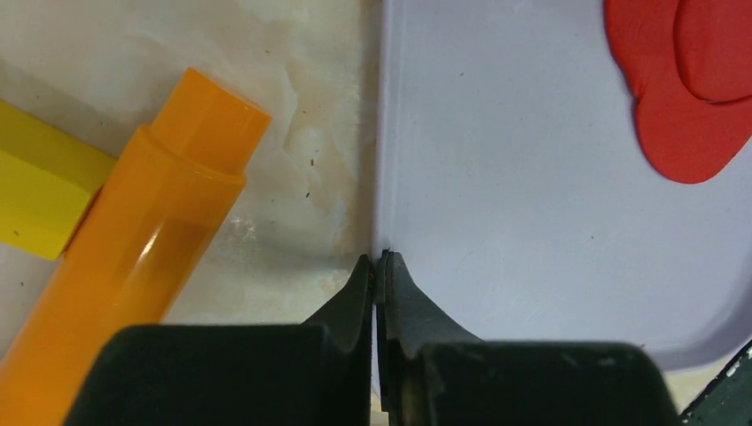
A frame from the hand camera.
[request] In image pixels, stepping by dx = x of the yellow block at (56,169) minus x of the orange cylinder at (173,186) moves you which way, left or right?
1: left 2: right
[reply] 1: left
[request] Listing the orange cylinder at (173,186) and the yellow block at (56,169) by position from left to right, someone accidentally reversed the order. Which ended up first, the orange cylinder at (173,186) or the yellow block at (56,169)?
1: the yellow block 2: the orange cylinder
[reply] 2: the orange cylinder
